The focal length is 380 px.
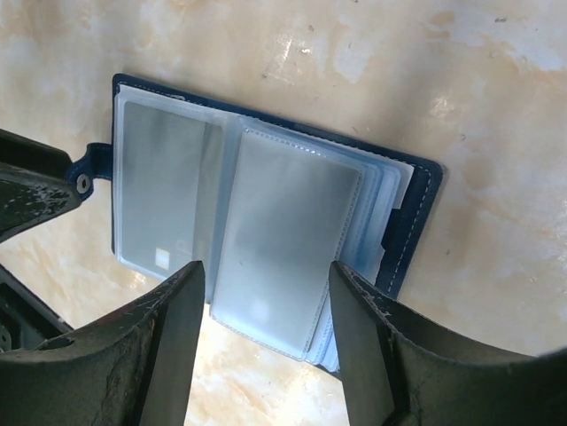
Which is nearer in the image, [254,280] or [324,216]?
[324,216]

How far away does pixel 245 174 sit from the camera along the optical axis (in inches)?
6.32

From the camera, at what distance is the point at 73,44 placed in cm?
20.4

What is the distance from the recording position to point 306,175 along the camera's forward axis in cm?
14.9

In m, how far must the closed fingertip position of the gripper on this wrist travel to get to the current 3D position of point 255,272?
0.024

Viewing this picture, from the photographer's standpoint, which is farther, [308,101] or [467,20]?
[308,101]

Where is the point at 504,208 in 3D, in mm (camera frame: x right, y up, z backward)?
(73, 2, -128)

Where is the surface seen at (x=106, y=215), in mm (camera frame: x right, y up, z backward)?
(-108, -1, -230)

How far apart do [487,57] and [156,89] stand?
14.0 cm

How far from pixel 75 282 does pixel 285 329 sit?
6.99 inches

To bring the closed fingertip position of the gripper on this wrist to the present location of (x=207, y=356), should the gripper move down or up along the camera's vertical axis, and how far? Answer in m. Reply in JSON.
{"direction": "down", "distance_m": 0.062}

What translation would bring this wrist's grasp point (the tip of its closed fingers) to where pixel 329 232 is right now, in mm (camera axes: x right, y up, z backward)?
(25, 14, -3)

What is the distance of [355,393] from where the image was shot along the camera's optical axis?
0.338 feet

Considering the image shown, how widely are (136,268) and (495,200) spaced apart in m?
0.177

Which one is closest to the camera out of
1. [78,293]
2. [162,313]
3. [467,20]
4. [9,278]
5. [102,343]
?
[102,343]

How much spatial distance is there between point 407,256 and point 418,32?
3.11 inches

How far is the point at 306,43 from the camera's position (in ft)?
0.474

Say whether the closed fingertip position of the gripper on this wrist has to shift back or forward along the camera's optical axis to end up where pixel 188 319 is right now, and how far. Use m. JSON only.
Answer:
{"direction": "back", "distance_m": 0.032}

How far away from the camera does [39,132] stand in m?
0.240

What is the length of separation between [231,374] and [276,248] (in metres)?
0.096

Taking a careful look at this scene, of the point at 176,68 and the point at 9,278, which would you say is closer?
the point at 176,68

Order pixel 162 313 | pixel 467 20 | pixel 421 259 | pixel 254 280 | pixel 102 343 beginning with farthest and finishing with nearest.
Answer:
pixel 254 280 > pixel 421 259 > pixel 467 20 > pixel 162 313 > pixel 102 343

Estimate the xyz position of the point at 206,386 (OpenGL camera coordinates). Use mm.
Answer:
(-46, -105, -229)

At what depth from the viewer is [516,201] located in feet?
0.412

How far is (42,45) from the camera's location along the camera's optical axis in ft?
0.709

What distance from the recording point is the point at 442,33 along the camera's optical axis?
12.3 cm

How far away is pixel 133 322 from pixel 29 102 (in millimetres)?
218
